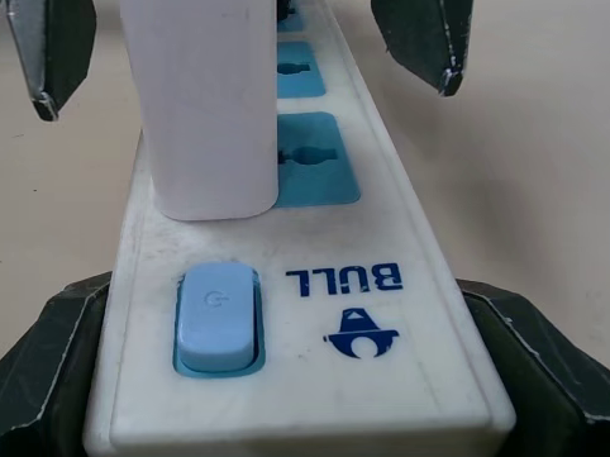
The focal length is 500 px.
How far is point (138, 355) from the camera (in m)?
0.070
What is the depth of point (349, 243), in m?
0.086
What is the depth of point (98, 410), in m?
0.064
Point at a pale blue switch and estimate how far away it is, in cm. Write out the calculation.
Location: (218, 313)
Edges: (179, 317), (253, 317)
Apparent span = 253 - 179 = 74 px
True span ≈ 1.1 cm
Distance = focal length · true span / apparent span = 500 · 1.1 / 74 = 7.4 cm
